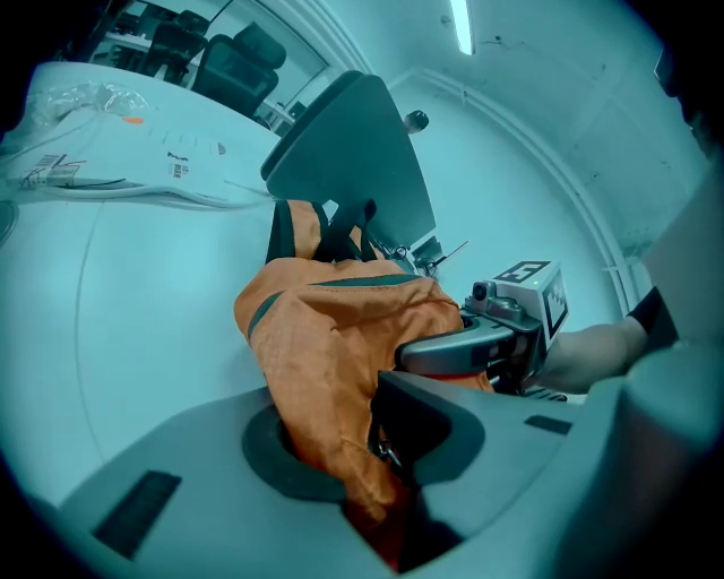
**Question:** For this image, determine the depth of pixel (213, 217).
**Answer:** Depth: 15.2 centimeters.

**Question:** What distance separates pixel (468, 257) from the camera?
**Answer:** I'd estimate 185.5 centimeters.

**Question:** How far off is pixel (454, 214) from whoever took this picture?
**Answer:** Around 187.5 centimeters.

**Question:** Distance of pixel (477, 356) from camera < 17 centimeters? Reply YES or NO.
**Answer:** YES

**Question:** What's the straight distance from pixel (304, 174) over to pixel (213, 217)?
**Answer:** roughly 16.1 centimeters

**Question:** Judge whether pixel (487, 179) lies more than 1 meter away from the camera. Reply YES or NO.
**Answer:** YES

